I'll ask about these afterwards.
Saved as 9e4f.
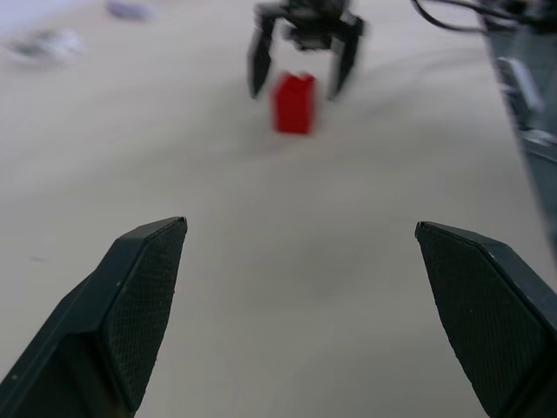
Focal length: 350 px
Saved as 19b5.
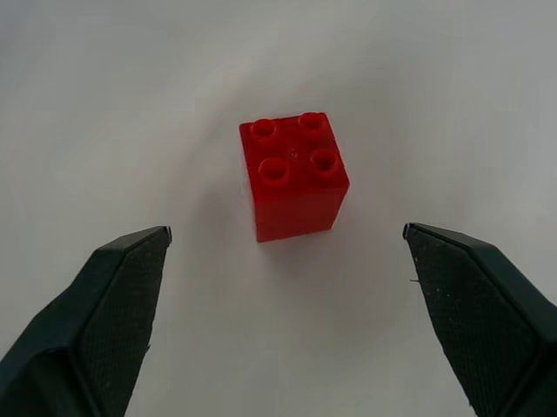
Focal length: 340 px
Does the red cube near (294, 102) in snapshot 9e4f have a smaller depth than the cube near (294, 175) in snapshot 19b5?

no

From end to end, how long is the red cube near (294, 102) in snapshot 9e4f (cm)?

about 4.8 centimetres

